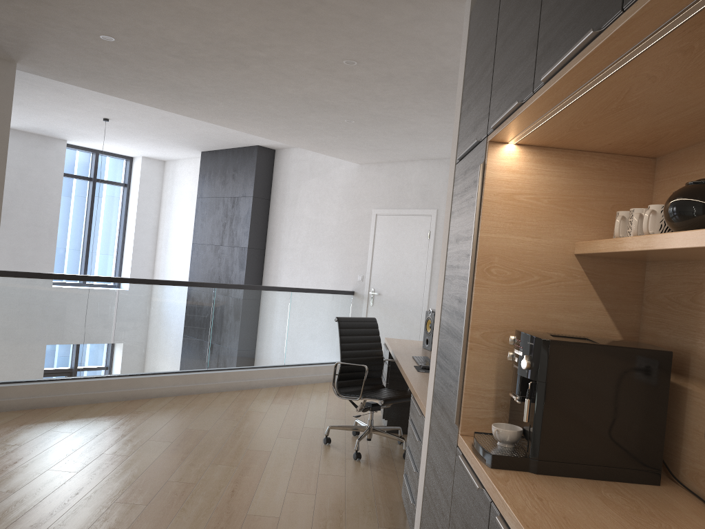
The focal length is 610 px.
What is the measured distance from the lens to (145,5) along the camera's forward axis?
332 cm

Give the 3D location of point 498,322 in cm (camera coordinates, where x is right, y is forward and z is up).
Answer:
(51, 212, -20)

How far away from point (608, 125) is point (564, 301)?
2.10 feet

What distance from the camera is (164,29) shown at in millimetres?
3654

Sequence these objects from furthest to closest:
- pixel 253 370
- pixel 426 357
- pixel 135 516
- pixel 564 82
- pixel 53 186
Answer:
pixel 53 186, pixel 253 370, pixel 426 357, pixel 135 516, pixel 564 82

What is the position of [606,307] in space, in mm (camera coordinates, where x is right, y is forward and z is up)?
(886, 2127, -150)

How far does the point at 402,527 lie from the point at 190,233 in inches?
313

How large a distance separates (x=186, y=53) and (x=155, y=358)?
2971mm

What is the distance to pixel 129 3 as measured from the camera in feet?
10.9

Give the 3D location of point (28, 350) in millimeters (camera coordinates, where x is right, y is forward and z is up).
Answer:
(-2640, 4976, -699)

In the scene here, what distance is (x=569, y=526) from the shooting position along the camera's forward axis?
1.40 meters

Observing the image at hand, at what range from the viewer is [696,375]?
1772 mm

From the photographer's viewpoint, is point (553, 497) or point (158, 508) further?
point (158, 508)

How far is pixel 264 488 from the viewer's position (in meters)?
3.73

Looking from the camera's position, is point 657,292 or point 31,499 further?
point 31,499

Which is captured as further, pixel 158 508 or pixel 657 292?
pixel 158 508

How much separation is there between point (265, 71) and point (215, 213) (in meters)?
5.30

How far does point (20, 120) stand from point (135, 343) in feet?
16.0

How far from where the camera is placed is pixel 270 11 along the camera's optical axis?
323 centimetres

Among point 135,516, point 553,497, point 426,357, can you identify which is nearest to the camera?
point 553,497

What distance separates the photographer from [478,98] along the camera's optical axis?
2380 millimetres

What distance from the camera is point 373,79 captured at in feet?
13.9

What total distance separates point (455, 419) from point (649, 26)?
144 cm
